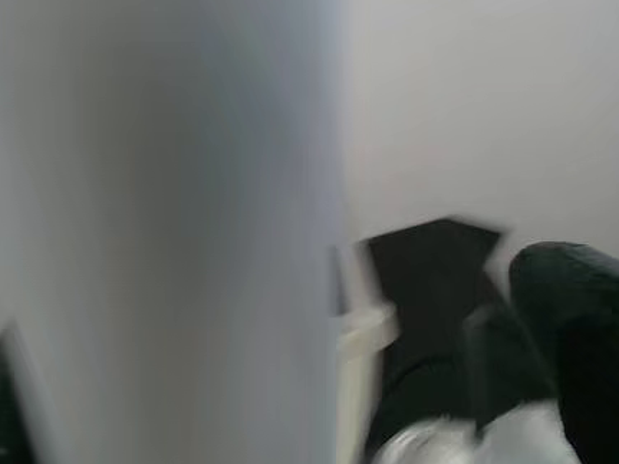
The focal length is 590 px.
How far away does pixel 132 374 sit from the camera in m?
0.128

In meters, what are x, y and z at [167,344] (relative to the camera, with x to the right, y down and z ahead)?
(-0.032, 0.026, 0.135)

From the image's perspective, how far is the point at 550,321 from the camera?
0.284 ft

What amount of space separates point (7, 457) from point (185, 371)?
0.063 meters

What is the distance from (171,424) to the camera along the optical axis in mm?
119

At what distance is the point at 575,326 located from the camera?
0.264 feet

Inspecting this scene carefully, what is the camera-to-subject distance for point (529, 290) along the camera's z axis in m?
0.094

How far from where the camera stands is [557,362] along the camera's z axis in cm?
8.4

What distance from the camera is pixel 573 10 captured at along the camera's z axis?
0.780 metres

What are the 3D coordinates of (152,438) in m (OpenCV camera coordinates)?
(-0.031, 0.041, 0.118)

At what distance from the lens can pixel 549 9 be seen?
77.7 centimetres

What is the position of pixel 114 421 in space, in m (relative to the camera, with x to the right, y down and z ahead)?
(-0.040, 0.039, 0.120)

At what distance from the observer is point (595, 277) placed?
0.080 metres
